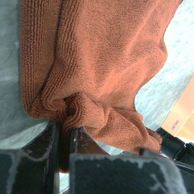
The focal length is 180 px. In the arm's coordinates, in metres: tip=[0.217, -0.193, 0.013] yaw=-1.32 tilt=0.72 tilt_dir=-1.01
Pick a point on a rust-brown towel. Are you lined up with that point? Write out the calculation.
Rust-brown towel: at (94, 60)
Where the gripper would land, going straight down: (61, 111)
Offset right in the image ≈ 0.026 m
Offset up in the image ≈ 0.046 m
Image right, in the arm's axes = (cos(yaw), sin(yaw)) = (cos(-1.32), sin(-1.32)) = (0.248, -0.969)
Image up, in the arm's axes = (-sin(yaw), cos(yaw)) = (0.969, 0.248)
Move = offset right × image right + offset up × image up = 0.026 × (0.248, -0.969) + 0.046 × (0.969, 0.248) = (0.051, -0.014) m
Goal = tip + move = (0.217, -0.193) + (0.051, -0.014) = (0.268, -0.207) m
Length of the move = √(0.051² + (-0.014)²) = 0.053 m
Lined up (within 0.02 m)? 0.053 ≥ 0.02, so no
